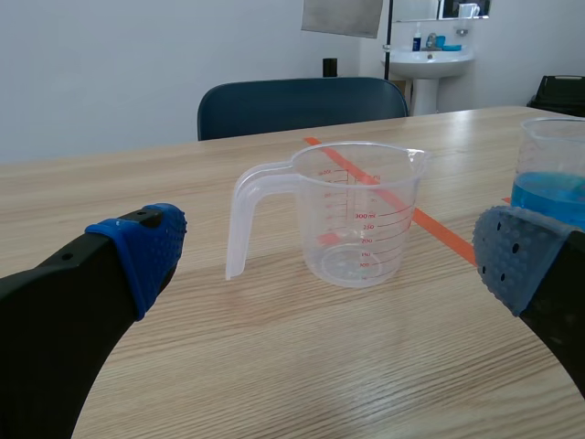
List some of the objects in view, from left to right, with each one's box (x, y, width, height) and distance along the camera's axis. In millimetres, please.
dark blue chair: [197, 78, 211, 62], 732 mm
clear plastic measuring cup: [226, 142, 203, 145], 215 mm
white pedestal sink: [389, 49, 85, 66], 2217 mm
metal faucet: [421, 33, 21, 18], 2327 mm
cup with blue liquid: [511, 118, 74, 111], 304 mm

